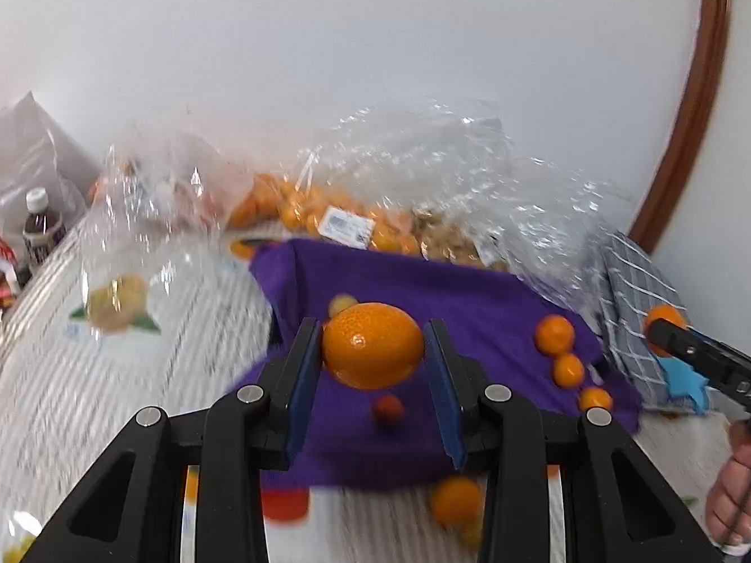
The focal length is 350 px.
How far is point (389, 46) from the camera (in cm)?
41.0
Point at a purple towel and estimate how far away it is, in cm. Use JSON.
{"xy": [491, 315], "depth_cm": 36.2}
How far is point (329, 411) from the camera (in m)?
0.220
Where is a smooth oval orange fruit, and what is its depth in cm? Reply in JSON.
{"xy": [373, 345], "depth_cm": 10.7}
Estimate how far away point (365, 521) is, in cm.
15.9
